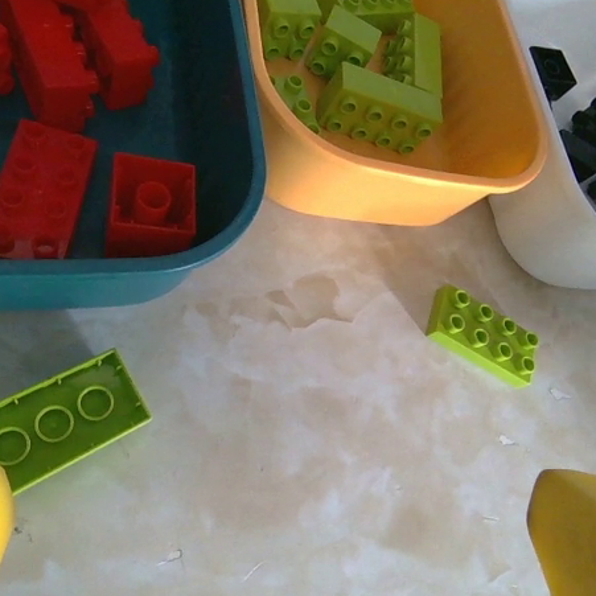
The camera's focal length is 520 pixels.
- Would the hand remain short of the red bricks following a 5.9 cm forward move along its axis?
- Yep.
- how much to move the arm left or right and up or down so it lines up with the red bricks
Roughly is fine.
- 9 cm to the left, 2 cm up.
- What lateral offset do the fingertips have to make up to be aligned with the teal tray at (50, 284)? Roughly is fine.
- 7 cm to the left.
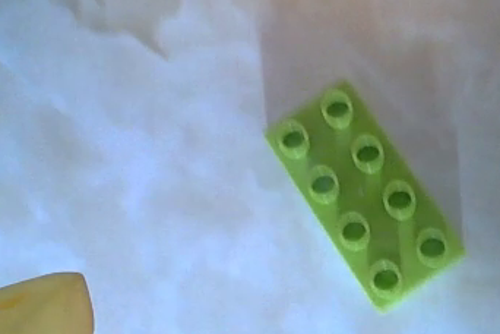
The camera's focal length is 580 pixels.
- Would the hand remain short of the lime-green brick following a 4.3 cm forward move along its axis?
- Yep.
